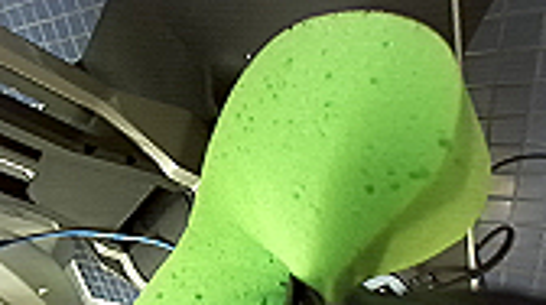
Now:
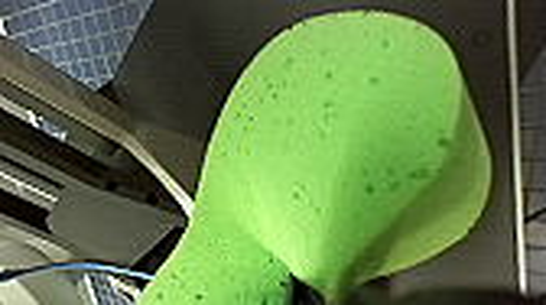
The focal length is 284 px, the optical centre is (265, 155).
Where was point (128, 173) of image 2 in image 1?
[105, 138]
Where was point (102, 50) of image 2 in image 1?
[70, 32]
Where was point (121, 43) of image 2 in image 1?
[89, 22]
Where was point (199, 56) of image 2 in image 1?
[169, 26]
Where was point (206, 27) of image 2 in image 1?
out of view
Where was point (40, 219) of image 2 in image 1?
[21, 190]
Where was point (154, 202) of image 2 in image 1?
[132, 163]
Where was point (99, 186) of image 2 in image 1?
[77, 150]
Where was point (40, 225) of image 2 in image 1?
[23, 196]
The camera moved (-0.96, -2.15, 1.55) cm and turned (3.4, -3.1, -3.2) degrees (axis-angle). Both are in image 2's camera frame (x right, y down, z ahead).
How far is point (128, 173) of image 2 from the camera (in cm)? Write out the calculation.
Match in image 1: (105, 138)
Lens distortion: small
With the camera's turn undone = (105, 138) rotated by (-3.4, 3.1, 3.2) degrees = (126, 147)
Disparity in y = 147 − 173 = -26 px
Pixels from centre = 147 − 155 = -8 px
Depth = (focal length × move down − pixels from centre × move ahead) ÷ disparity = (284 × (-2.15) − (-8) × 1.55) ÷ (-26) = (-610.6 − (-12.4)) ÷ (-26) = -598.2 ÷ (-26) = 23.0 cm
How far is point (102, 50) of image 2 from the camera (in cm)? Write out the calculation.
Match in image 1: (70, 32)
Lens distortion: small
With the camera's turn undone = (70, 32) rotated by (-3.4, 3.1, 3.2) degrees = (102, 46)
Disparity in y = 46 − 50 = -4 px, too small to triangulate
Estimated depth ≈ 76.2 cm
